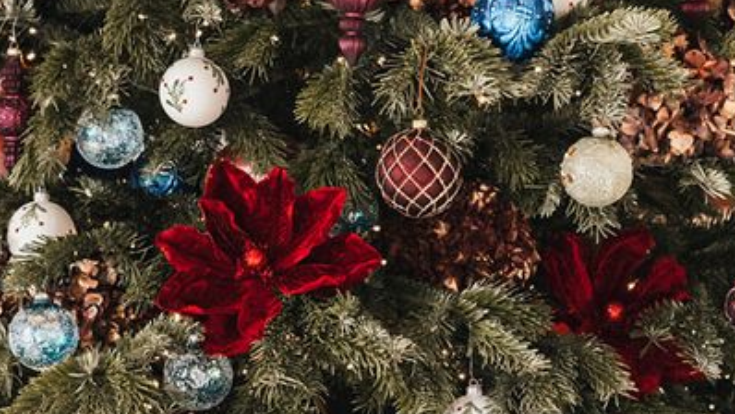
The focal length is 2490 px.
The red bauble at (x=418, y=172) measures 0.08 metres across.
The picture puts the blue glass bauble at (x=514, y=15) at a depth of 2.38 metres.
